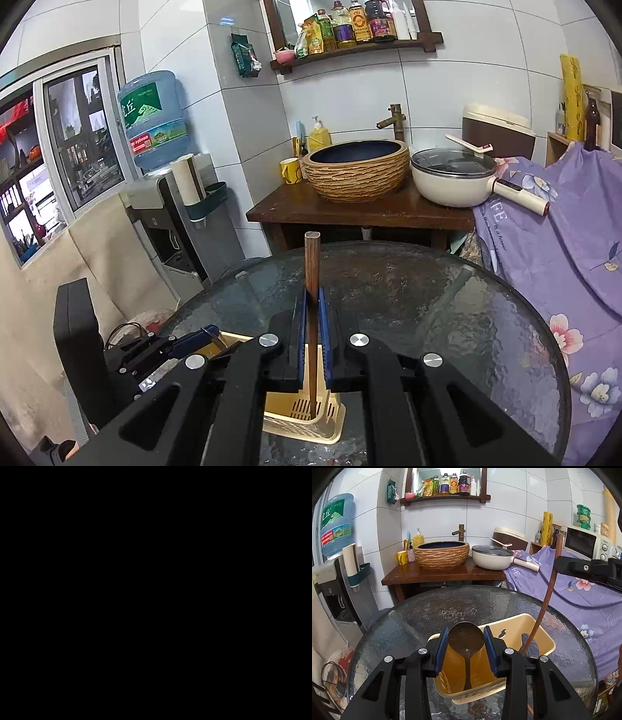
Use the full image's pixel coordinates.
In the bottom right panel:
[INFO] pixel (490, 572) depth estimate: 0.715 meters.
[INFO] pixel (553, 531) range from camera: 0.761 meters.
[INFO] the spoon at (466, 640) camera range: 0.125 meters.
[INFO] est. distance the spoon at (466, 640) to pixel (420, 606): 0.337 meters.
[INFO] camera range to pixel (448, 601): 0.451 meters.
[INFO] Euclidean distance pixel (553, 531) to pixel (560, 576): 0.515 meters.
